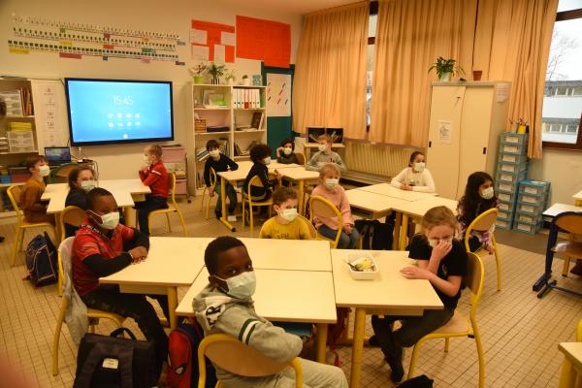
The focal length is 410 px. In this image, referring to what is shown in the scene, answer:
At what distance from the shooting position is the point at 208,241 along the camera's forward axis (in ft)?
8.54

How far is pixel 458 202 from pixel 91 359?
117 inches

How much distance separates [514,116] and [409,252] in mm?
3592

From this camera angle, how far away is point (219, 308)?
1.43 m

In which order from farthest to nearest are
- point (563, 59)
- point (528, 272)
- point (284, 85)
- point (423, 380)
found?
point (284, 85)
point (563, 59)
point (528, 272)
point (423, 380)

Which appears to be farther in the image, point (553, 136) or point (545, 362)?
point (553, 136)

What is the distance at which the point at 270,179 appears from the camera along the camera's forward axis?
16.7ft

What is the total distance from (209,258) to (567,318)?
9.73 feet

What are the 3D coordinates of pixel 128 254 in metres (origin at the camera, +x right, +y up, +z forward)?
(-0.88, -0.33, 2.21)

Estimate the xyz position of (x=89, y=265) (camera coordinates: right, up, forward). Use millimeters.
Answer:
(-1017, -360, 2066)

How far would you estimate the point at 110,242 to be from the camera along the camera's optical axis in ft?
7.49

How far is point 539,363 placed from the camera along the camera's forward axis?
256 centimetres

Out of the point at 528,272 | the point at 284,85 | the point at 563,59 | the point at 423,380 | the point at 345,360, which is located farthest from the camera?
the point at 284,85

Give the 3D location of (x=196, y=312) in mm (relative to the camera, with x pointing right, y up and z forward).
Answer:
(-341, -428, 1475)

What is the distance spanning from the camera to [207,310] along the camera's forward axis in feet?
4.67

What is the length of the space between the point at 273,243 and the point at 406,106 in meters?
4.44

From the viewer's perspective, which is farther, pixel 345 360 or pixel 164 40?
pixel 164 40

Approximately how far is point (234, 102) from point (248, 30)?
1.36 m

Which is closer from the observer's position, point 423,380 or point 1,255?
point 423,380

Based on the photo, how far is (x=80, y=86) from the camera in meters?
5.41

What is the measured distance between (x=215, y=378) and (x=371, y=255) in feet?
3.47

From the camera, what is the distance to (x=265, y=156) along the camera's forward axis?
4707mm

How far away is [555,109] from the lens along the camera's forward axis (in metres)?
4.95
